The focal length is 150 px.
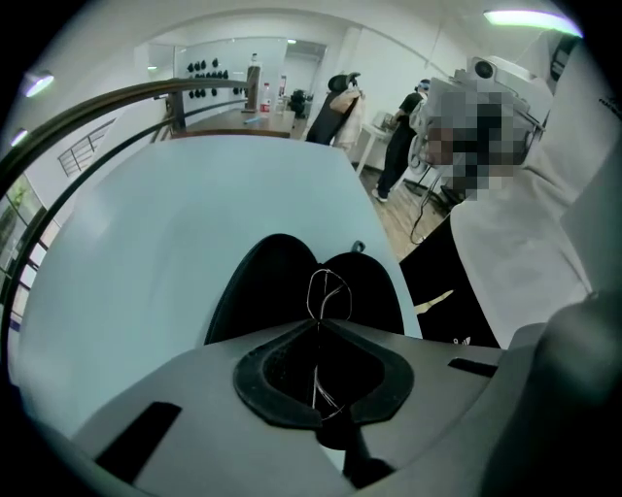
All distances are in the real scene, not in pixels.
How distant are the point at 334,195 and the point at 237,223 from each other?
7.42 inches

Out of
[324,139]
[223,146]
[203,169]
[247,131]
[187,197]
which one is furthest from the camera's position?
[324,139]

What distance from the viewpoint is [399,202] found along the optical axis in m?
1.853

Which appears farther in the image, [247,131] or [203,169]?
[247,131]

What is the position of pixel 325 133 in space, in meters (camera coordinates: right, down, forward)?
(0.071, -0.766, 0.834)

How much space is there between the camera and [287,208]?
0.237 meters

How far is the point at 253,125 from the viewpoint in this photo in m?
0.573

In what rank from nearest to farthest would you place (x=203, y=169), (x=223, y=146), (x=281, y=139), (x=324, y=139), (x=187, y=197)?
(x=187, y=197) → (x=203, y=169) → (x=223, y=146) → (x=281, y=139) → (x=324, y=139)

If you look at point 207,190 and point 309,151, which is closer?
point 207,190

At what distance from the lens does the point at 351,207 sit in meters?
0.272

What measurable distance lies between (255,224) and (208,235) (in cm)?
6.8

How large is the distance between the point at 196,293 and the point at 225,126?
32.17 inches

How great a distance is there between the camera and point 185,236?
6.55 inches

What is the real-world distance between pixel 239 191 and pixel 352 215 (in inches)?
8.22

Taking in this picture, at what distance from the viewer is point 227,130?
1.676 feet

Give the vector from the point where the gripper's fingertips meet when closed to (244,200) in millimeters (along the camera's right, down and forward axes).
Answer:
(-126, -133, 118)

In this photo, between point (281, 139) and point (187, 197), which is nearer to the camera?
point (187, 197)

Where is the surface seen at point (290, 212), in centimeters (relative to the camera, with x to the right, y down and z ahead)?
(-3.9, -5.8, 23.2)

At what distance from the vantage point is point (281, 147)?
38.7 cm

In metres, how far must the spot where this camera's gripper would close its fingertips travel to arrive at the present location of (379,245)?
0.167

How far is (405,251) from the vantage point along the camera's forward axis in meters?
1.300

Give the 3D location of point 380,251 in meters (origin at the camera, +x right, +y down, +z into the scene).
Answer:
(0.106, 0.007, 0.223)

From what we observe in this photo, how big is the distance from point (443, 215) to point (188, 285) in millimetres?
3059

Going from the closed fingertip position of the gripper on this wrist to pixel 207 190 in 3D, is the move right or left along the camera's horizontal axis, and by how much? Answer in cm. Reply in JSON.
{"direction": "left", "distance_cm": 20.4}

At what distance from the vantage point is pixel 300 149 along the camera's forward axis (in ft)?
1.312

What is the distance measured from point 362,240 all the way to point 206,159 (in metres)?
0.411
